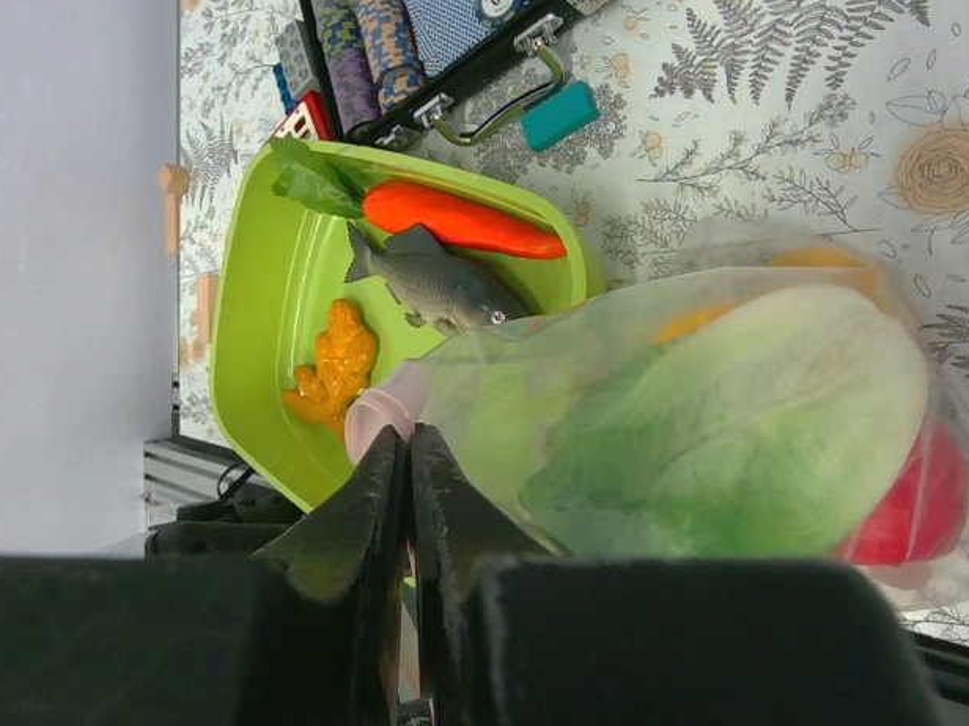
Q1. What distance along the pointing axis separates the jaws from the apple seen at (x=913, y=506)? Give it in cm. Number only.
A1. 6.6

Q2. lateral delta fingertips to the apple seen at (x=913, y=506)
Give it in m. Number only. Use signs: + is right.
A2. +0.234

